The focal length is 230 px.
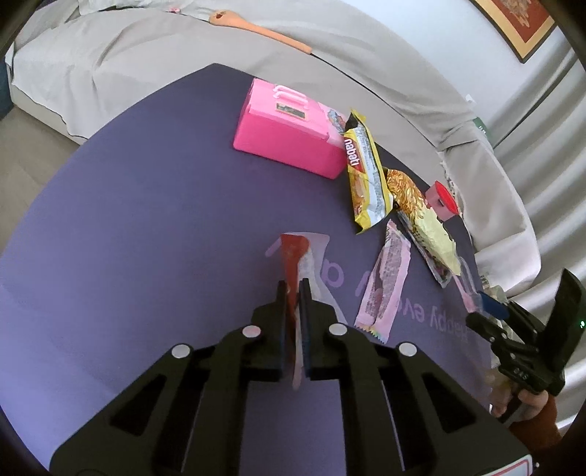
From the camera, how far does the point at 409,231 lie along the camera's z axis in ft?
0.776

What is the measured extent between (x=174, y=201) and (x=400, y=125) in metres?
0.694

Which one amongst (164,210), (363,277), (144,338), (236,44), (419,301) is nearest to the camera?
(144,338)

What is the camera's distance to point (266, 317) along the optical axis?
0.088 m

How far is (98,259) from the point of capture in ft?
0.295

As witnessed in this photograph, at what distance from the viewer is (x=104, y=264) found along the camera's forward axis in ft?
0.298

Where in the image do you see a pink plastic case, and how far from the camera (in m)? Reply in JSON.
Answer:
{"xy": [289, 136], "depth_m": 0.173}

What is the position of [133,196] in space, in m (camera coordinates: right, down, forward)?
(-0.100, -0.024, 0.118)

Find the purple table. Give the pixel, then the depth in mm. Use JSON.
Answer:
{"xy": [147, 220], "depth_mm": 116}

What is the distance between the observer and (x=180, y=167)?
0.145 meters

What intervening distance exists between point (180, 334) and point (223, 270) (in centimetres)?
4.5

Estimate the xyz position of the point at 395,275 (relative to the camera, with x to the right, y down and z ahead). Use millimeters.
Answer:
(86, 34, 169)

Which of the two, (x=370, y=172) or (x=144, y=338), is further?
(x=370, y=172)

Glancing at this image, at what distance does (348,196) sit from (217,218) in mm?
134

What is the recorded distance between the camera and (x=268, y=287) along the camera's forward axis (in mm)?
133

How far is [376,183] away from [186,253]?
0.523 ft

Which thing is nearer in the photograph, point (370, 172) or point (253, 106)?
point (253, 106)

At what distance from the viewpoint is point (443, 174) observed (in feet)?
1.972

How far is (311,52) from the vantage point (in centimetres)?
63.3
